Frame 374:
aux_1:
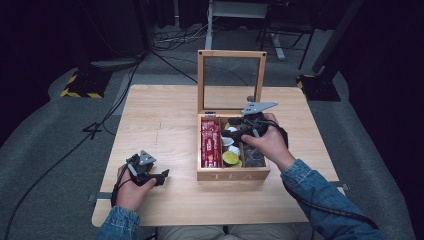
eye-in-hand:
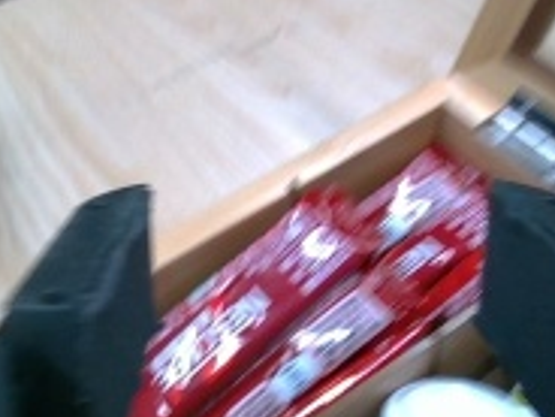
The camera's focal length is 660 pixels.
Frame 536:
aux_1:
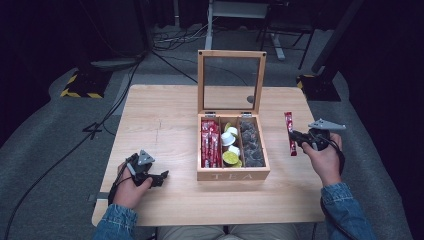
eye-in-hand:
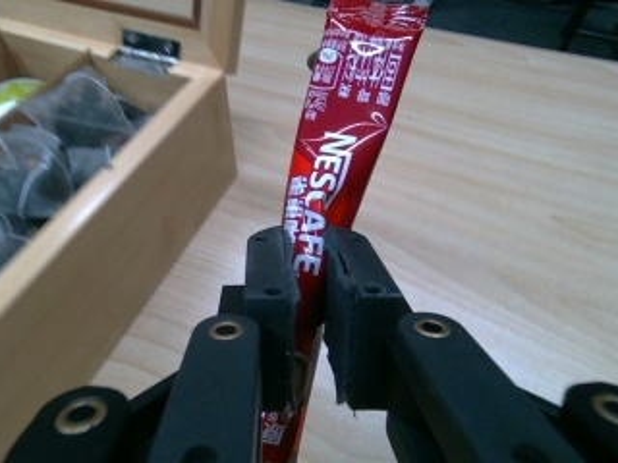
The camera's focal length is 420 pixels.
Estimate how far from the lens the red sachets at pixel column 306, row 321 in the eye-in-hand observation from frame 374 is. 19.5 cm
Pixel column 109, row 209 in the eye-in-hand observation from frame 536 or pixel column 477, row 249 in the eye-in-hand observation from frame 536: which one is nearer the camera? Pixel column 109, row 209 in the eye-in-hand observation from frame 536
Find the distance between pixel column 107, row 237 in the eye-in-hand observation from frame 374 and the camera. 8.3 cm
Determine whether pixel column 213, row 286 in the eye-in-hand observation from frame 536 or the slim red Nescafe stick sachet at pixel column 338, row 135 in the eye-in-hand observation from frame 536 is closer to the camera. The slim red Nescafe stick sachet at pixel column 338, row 135 in the eye-in-hand observation from frame 536
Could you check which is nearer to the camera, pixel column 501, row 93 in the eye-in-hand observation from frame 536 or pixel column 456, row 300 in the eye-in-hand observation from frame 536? Pixel column 456, row 300 in the eye-in-hand observation from frame 536
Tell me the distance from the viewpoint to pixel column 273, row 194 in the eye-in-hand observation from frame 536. 25.9 cm
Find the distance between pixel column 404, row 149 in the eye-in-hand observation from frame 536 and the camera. 28.7 cm
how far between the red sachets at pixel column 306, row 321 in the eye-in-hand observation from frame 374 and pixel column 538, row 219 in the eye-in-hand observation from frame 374 11.2 cm
